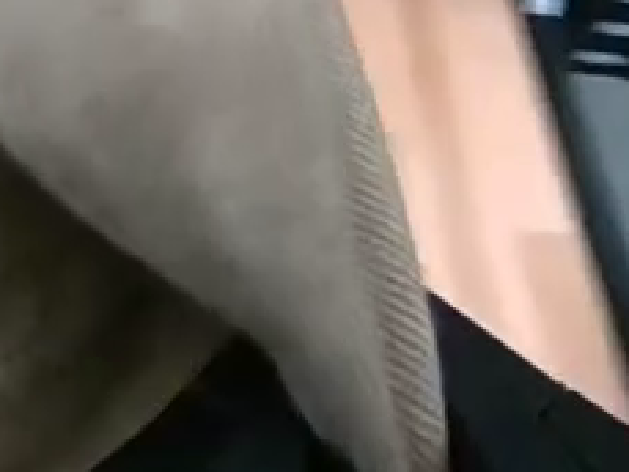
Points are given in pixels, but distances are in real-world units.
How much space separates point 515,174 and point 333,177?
0.543 m

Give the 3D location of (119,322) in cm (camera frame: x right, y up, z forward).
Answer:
(-2.7, -1.2, 12.3)

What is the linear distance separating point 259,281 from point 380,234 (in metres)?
0.012

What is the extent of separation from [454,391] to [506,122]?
57.5 cm

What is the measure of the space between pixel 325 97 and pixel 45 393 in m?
0.067

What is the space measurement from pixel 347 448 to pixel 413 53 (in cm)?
58.5

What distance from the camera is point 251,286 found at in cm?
8.4

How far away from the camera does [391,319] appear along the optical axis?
3.07 inches

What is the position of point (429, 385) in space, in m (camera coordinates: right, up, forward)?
(0.009, -0.012, 0.075)

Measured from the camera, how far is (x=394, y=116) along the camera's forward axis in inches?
23.90

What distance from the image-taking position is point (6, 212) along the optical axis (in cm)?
11.5

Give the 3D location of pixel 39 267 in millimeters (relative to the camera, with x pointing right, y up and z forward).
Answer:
(-37, -4, 119)

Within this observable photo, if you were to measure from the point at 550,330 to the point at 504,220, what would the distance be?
7.7cm

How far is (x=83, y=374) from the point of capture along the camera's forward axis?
125mm

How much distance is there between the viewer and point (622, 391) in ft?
1.791

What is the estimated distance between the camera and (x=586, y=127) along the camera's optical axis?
0.640 m

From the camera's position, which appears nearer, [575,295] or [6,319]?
[6,319]

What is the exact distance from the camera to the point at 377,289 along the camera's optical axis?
0.079 metres

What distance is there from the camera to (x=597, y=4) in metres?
0.836
